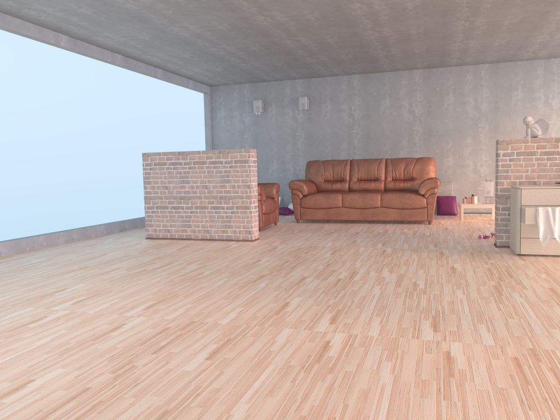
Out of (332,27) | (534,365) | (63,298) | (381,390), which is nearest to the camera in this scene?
(381,390)

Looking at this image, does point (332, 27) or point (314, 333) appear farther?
point (332, 27)

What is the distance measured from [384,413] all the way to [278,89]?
317 inches

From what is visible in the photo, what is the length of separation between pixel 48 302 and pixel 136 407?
1.72 meters

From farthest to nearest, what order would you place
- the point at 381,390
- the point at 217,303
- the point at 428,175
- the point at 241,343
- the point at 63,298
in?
1. the point at 428,175
2. the point at 63,298
3. the point at 217,303
4. the point at 241,343
5. the point at 381,390

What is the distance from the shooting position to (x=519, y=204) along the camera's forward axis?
14.0 feet

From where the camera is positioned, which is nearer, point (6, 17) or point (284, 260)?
point (284, 260)

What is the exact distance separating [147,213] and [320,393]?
15.1 ft

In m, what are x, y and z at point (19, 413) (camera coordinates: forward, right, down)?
(1.65, -0.89, 0.69)

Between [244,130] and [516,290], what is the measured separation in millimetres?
6919

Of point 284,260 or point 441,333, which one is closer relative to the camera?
point 441,333

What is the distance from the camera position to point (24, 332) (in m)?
2.51

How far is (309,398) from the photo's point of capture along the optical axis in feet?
5.61

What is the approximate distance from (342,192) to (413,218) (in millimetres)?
1165

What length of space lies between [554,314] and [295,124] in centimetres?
688

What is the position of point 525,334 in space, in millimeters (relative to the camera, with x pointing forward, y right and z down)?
(2310, 1168, 593)

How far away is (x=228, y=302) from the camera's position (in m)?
3.00

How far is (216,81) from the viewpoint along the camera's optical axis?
898cm

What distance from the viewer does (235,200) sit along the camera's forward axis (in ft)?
18.3

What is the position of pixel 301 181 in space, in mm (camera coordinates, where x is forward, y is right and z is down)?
(7339, 327, -426)

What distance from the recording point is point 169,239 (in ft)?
19.3

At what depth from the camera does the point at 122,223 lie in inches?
270

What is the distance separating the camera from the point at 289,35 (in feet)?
19.7
